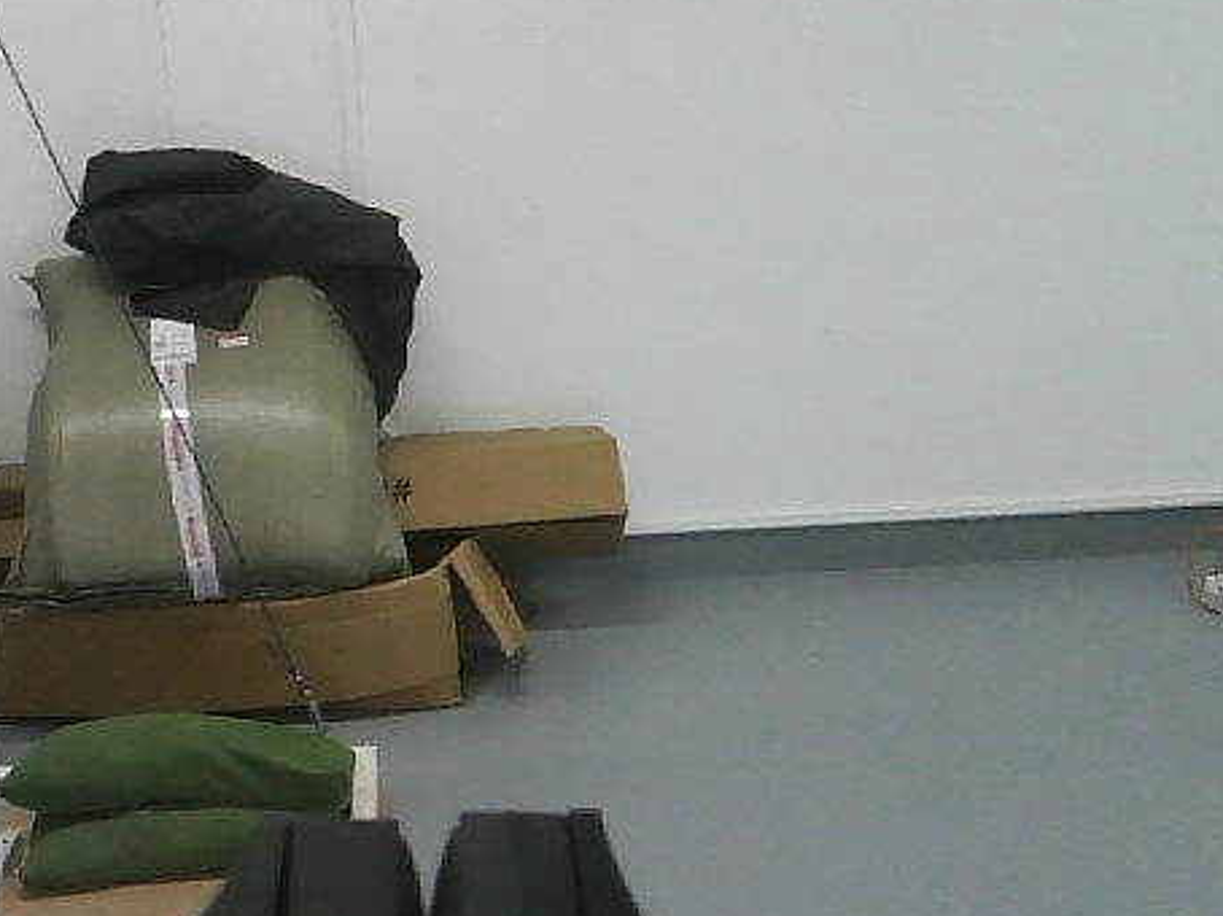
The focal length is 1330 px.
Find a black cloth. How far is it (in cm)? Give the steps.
Position in the image: (246, 211)
Edge pixels: (83, 187), (413, 326)
Size in the image = √((413 − 83)² + (326 − 187)²) = 358 px
True size ≈ 60.6 cm
Distance = focal length × true size / size in the image = 1330 × 60.6 / 358 = 225.1 cm
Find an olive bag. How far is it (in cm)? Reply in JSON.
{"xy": [211, 427], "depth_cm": 208.9}
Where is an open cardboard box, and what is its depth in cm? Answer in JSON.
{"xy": [227, 658], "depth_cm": 215.6}
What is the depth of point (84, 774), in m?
1.741
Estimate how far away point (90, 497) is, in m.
2.060
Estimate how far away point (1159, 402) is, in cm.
265.0
